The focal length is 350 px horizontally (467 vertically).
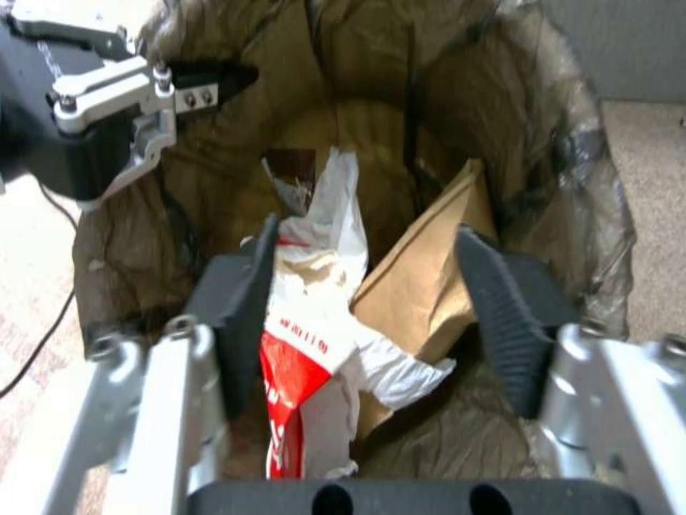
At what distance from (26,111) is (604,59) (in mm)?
673

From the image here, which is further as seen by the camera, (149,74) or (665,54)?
(665,54)

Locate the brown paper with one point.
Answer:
[421,286]

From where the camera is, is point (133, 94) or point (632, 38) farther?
point (632, 38)

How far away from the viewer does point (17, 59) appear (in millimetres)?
145

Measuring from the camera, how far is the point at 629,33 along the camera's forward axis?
1.623 ft

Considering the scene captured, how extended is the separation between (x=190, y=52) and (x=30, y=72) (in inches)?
2.74

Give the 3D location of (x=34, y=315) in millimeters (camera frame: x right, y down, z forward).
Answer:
(-662, 85, 739)

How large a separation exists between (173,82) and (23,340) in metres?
0.813

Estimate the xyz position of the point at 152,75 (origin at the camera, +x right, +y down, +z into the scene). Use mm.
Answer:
(-94, -68, 169)

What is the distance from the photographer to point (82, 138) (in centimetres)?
14.5

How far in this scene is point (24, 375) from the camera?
2.241ft

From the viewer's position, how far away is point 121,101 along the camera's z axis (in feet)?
0.506

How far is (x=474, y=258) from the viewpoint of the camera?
0.114m

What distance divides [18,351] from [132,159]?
0.798 meters

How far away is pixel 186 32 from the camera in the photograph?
0.597ft

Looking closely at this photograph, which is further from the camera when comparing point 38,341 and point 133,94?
point 38,341

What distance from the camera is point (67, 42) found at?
0.158m
